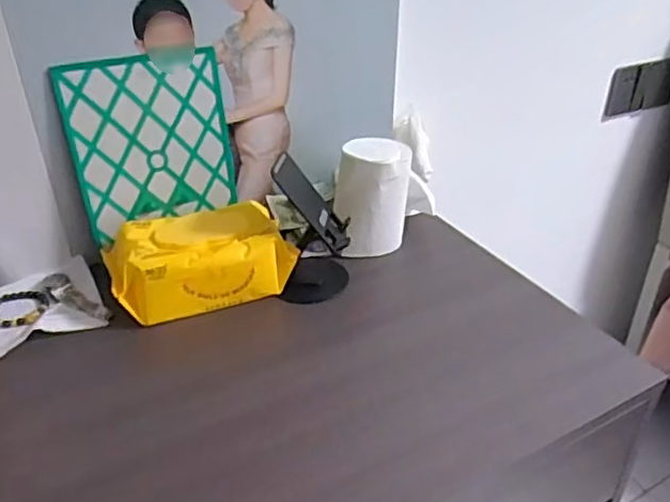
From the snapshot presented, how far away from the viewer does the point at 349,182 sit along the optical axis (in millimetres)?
726

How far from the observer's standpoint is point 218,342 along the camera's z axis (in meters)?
0.60

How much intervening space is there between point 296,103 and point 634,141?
2.657 ft

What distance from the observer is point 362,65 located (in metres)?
0.81

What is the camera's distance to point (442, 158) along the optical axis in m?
1.70

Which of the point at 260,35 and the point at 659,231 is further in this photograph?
the point at 659,231

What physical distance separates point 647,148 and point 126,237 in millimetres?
1091

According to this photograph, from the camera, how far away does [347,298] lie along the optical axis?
71.3cm

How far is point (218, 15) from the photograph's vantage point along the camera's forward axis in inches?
26.95

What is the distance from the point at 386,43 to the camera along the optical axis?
82.0 centimetres

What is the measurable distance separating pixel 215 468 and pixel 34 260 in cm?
37.2

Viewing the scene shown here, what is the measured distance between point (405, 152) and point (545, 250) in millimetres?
906

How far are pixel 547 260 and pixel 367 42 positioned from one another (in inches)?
35.79

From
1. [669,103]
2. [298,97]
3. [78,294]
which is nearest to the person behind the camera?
[78,294]

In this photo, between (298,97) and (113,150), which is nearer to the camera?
(113,150)

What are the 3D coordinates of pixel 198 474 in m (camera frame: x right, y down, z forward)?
(-0.108, 0.177, 0.497)

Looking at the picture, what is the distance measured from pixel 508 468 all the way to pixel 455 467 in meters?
0.06

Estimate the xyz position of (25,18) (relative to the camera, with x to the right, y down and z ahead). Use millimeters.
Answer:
(-294, -220, 607)

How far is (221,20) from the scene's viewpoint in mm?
688

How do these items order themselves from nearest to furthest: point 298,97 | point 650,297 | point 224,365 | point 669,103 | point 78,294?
1. point 224,365
2. point 78,294
3. point 298,97
4. point 669,103
5. point 650,297

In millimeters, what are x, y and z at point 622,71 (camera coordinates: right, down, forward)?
(539, -338, 1156)

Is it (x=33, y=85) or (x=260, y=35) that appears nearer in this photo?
(x=33, y=85)

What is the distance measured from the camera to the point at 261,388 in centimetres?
55.1
